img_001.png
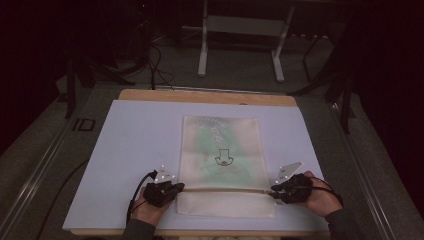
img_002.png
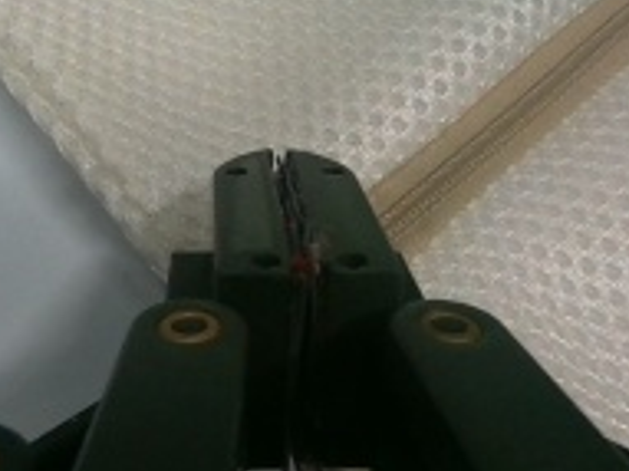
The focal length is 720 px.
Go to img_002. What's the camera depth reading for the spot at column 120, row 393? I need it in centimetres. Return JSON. {"answer_cm": 6.0}
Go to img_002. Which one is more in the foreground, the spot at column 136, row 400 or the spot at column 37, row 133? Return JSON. {"answer": "spot at column 136, row 400"}
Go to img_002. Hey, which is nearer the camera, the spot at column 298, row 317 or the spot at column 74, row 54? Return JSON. {"answer": "spot at column 298, row 317"}
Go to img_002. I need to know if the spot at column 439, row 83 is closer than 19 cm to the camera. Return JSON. {"answer": true}
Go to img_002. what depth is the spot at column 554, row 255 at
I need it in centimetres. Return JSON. {"answer_cm": 11.0}
